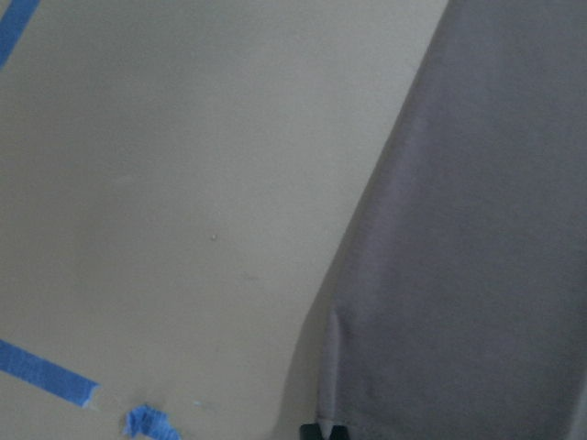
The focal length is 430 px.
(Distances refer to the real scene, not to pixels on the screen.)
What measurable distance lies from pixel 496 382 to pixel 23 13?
24.7cm

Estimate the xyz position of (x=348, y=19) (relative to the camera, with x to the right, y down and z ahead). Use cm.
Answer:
(2.3, -8.6, 18.1)

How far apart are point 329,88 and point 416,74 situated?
3.7 centimetres

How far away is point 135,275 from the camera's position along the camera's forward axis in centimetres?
16.8

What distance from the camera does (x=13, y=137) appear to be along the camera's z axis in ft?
0.558

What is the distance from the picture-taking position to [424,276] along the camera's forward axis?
0.576 feet

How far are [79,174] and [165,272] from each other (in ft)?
0.172

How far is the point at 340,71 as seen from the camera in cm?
17.9

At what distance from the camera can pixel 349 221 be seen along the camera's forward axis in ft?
0.568

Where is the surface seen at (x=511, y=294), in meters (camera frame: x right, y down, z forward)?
(0.090, 0.030, 0.177)

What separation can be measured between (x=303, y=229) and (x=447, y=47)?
99mm

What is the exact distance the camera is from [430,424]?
6.75 inches

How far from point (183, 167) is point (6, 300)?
8.5cm

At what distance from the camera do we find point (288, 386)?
0.166m

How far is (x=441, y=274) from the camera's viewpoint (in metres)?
0.176

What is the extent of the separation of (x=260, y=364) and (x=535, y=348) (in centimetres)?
11.3

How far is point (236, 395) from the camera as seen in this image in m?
0.166

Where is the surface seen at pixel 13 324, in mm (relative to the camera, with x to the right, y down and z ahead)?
(-109, 40, 164)
